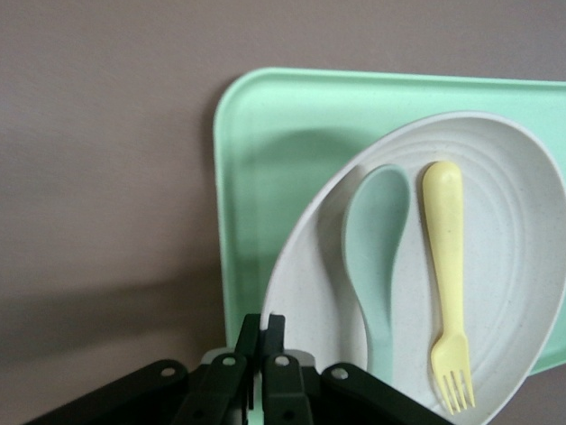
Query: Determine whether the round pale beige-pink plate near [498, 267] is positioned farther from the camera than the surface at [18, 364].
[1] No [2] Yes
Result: [2]
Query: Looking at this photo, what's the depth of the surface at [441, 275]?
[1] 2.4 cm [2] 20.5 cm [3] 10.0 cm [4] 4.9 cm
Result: [2]
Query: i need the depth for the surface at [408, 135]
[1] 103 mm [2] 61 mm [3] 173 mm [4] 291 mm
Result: [3]
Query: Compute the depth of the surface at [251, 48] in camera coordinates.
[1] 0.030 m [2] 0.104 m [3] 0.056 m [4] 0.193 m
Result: [4]
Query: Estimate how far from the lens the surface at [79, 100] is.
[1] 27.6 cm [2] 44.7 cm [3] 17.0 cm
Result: [3]
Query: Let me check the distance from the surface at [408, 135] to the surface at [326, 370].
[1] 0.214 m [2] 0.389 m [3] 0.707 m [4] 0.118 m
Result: [4]
